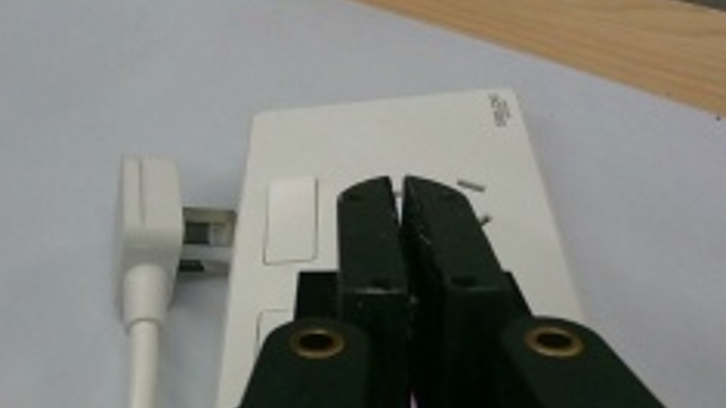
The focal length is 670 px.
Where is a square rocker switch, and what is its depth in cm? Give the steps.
Location: (295, 221)
Edge pixels: (267, 219), (316, 219)
Size in pixels = 316 - 267 = 49 px
Physical size ~ 1.4 cm
Depth = focal length * physical size / size in pixels = 670 * 1.4 / 49 = 19.1 cm
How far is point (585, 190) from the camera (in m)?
0.212
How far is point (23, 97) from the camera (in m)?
0.284
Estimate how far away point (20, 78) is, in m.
0.295
